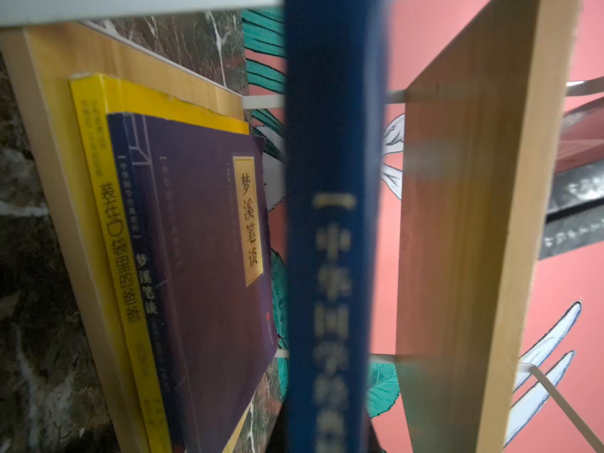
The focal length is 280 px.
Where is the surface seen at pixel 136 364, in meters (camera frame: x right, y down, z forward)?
(-0.078, 0.061, 0.134)

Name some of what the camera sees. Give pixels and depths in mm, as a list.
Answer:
- navy labelled book (201, 254): 158 mm

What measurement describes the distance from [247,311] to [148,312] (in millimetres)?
96

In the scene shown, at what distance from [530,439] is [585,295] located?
1.007 ft

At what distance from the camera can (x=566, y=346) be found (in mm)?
467

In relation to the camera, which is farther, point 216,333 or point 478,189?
point 216,333

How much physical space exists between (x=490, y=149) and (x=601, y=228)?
47 mm

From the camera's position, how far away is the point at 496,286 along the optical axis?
0.096 metres

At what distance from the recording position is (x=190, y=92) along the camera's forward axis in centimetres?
19.7

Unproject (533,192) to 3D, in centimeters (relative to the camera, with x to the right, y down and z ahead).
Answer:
(7.5, -1.0, 8.5)

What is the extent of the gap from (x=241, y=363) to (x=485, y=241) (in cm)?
17.5

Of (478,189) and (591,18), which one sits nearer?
(478,189)

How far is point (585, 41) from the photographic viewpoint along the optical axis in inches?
13.62

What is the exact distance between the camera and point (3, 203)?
123 mm

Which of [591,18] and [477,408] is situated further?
[591,18]

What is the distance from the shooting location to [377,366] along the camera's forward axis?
529 mm

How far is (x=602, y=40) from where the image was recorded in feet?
1.125

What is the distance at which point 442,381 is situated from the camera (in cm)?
15.3
